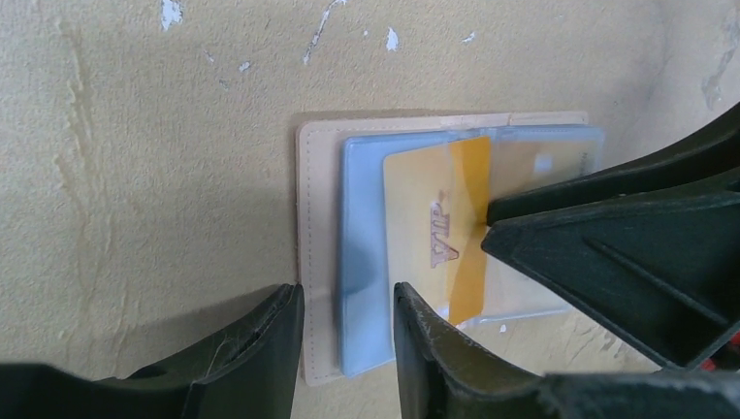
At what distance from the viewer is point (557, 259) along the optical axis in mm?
153

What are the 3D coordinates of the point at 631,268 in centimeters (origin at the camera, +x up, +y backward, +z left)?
(-2.0, -14.2, -9.0)

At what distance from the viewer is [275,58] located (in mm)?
127

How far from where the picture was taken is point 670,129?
271mm

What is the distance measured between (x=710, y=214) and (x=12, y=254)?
0.201 meters

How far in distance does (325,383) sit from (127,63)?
0.135m

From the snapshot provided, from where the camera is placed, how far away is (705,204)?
0.127 m

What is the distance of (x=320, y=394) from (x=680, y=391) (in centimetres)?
16.0

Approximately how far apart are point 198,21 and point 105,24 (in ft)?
0.073

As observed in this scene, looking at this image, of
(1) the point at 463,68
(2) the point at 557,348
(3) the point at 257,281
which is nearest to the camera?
(3) the point at 257,281

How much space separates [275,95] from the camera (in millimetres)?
130

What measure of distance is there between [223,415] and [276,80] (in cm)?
9.7

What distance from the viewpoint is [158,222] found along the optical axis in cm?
12.1

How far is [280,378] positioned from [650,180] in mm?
155

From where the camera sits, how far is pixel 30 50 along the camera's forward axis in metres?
0.097

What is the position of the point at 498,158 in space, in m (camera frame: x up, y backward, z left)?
(0.021, -0.176, -0.054)

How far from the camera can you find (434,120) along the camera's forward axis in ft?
0.535

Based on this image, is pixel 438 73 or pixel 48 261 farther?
pixel 438 73

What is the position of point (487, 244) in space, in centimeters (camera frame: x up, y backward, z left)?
(-1.4, -16.1, -4.5)

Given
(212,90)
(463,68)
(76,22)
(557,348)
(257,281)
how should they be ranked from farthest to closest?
(557,348), (463,68), (257,281), (212,90), (76,22)

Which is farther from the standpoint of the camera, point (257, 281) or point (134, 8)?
point (257, 281)

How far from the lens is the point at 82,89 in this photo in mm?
104

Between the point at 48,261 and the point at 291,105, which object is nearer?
the point at 48,261
